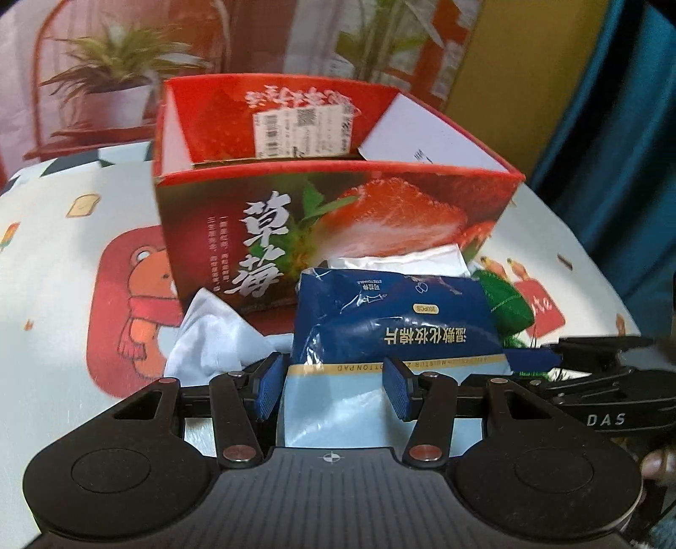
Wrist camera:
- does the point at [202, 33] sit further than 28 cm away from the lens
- Yep
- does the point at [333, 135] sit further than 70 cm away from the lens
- Nope
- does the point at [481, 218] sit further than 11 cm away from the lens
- Yep
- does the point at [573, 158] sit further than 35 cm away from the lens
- Yep
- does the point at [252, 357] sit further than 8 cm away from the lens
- Yep
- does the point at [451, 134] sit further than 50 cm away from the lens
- Nope
